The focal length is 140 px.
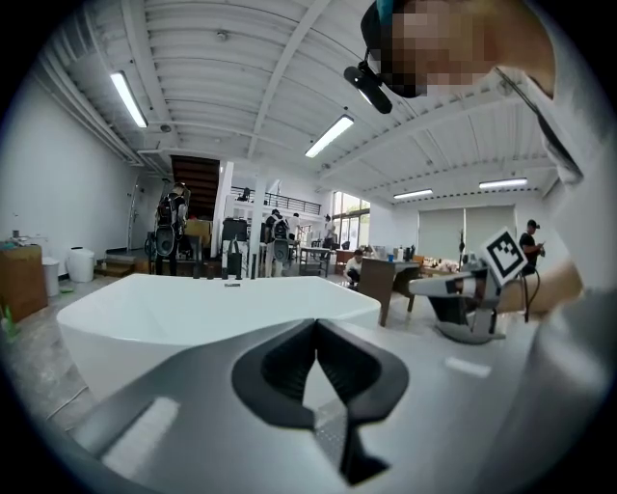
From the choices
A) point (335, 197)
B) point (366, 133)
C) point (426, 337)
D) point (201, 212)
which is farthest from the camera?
point (335, 197)

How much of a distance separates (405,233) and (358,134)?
13.303ft

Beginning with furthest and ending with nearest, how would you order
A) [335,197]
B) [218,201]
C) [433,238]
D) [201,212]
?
[335,197] → [433,238] → [201,212] → [218,201]

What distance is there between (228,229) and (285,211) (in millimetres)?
3400

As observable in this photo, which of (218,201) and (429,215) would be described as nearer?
(218,201)

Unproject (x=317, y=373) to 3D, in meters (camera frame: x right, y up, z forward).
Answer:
(0.017, -0.546, 0.500)

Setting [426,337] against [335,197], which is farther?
[335,197]

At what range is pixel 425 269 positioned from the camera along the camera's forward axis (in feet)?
13.003

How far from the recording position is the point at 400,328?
4.439ft

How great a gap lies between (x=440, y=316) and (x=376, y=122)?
267.1 centimetres

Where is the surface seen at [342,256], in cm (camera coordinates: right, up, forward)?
(82.8, -29.5, 406.7)

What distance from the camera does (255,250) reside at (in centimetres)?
300.4

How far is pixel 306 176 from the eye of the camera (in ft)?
11.775

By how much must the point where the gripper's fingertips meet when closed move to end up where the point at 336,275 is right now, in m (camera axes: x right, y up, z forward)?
(0.637, -0.766, 3.821)

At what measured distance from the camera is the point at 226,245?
238.0 cm

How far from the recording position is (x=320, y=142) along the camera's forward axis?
80.69 inches

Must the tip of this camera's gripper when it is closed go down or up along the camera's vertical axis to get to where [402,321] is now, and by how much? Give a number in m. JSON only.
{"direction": "down", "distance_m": 0.878}

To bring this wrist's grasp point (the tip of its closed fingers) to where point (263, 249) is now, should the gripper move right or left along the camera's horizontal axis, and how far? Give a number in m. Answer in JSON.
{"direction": "left", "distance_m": 1.083}

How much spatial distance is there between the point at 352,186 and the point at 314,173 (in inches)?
53.25

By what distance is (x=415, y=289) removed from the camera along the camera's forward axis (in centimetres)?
23.4

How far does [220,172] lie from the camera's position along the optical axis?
3.083 meters

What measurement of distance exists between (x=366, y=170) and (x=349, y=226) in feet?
8.265

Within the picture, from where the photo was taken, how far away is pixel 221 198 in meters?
2.883

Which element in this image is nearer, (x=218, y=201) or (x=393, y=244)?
(x=218, y=201)

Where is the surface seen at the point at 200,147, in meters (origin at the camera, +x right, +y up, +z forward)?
(-2.361, 2.056, 2.214)

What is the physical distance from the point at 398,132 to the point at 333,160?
1643 mm

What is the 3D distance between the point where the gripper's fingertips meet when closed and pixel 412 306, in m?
2.380
